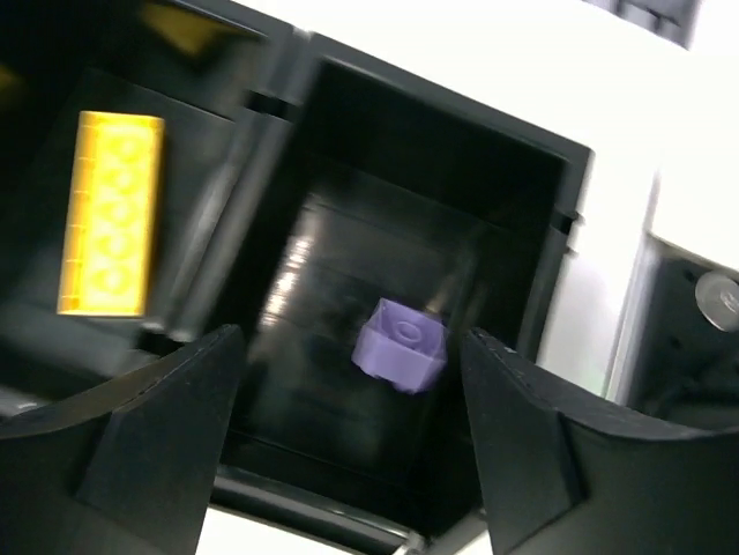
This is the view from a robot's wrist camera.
Question: Given 10 in, is the tray seen at (x=450, y=139) nearer the camera than that? Reply YES or NO.
Answer: YES

Question: Tell me the distance from the viewpoint to the yellow brick seen at (x=110, y=214). (in inches)
Answer: Its depth is about 8.0 in.

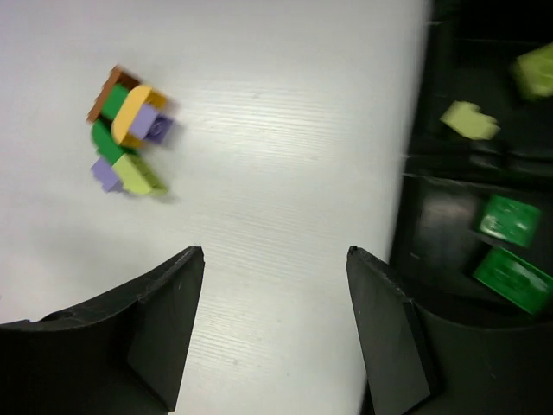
Question: Given 20 in, is the long black compartmented tray seen at (x=416, y=199) nearer the camera than that? Reply YES or NO.
Answer: YES

Question: Tell me the distance from the viewpoint to the surface at (x=39, y=214). (in inches)
Answer: Its depth is about 15.4 in.

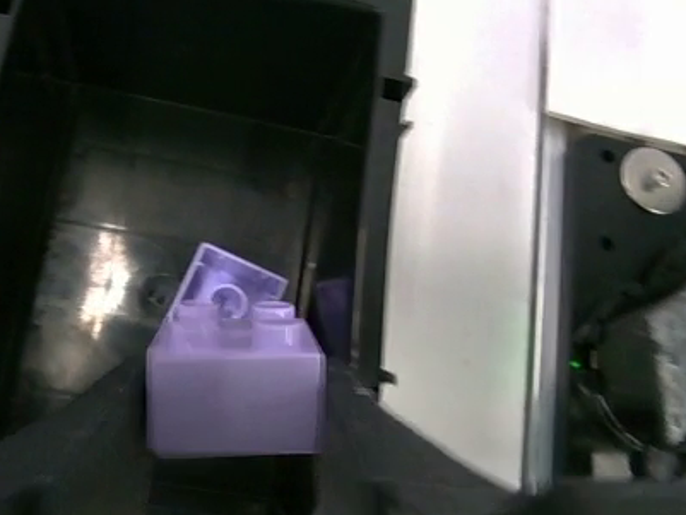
Question: Given 6 in, is the lilac brick seen at (x=235, y=378) nearer the camera than that? Reply YES or NO.
Answer: YES

Question: Tell me the distance from the viewpoint to the black tray seen at (x=375, y=216). (in inches)
Answer: Its depth is about 7.2 in.

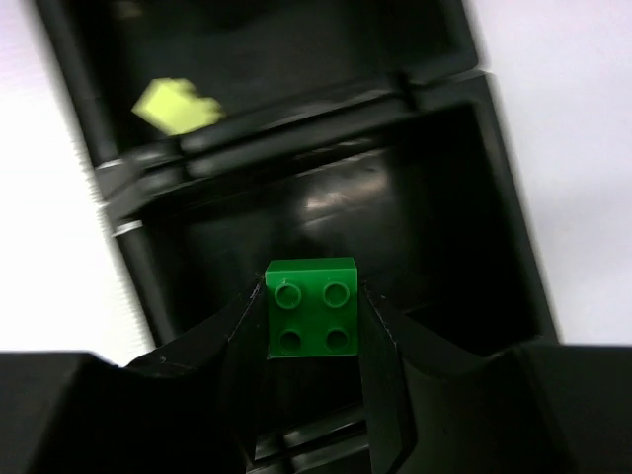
Question: Given 6 in, is the surface at (x=581, y=307) nearer the camera than that? Reply YES or NO.
Answer: NO

Question: Tell me the distance from the viewpoint to the green brick seen at (x=311, y=316). (in inches)
Answer: Its depth is about 5.3 in.

